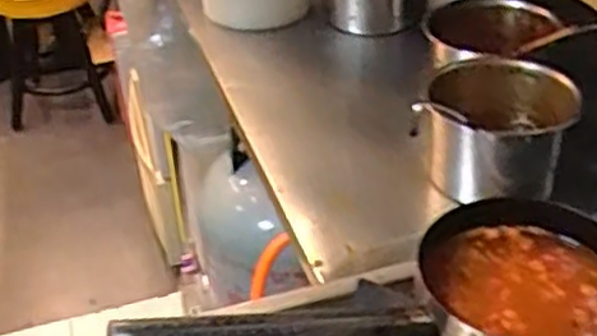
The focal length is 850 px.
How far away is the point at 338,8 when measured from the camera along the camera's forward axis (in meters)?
1.227

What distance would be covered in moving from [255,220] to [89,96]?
1452mm

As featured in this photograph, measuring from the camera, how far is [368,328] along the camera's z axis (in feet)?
1.812

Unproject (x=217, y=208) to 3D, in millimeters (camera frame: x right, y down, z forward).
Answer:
(-137, 69, 1442)

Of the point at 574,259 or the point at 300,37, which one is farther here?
the point at 300,37

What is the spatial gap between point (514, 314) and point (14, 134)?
2280 mm

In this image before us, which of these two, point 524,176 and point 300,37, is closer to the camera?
point 524,176

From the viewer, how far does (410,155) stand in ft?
3.774

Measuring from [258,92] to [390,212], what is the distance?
0.812ft

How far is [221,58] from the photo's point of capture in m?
1.273

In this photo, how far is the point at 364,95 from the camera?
1193 millimetres

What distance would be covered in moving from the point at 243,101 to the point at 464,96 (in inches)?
14.04

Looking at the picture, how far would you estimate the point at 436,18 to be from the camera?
1.060 m

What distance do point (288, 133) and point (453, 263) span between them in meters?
0.585

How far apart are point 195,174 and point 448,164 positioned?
0.755 metres

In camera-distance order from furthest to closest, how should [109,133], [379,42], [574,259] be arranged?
[109,133], [379,42], [574,259]

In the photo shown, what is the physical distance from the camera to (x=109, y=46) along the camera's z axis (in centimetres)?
257.4

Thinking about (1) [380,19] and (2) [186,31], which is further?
(2) [186,31]

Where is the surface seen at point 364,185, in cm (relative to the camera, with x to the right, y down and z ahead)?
(8.9, 2.4, 116.8)

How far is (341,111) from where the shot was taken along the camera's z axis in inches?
46.80

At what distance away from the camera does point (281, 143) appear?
46.73 inches

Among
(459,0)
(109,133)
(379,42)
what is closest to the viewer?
(459,0)

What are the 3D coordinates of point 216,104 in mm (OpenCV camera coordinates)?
(-140, -109, 1444)
